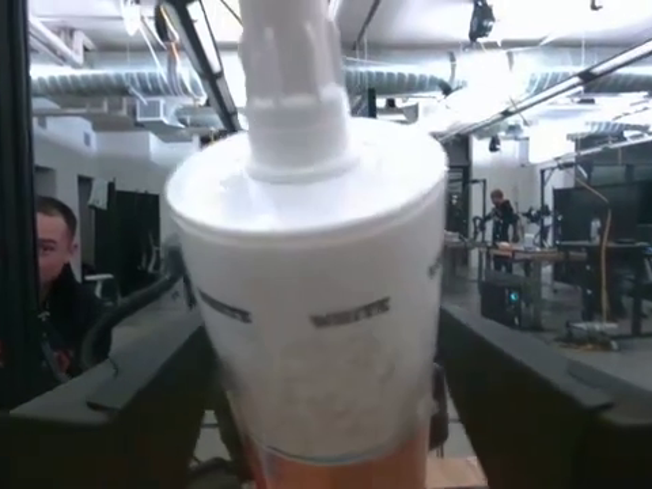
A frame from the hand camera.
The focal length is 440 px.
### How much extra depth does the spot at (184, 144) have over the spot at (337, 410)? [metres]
5.20 metres

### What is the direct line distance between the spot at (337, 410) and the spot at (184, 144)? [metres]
5.62 metres

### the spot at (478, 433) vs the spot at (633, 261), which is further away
The spot at (633, 261)

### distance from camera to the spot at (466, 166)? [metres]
5.56 metres

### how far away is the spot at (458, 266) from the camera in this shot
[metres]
5.59 metres

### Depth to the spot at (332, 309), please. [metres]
0.07 metres

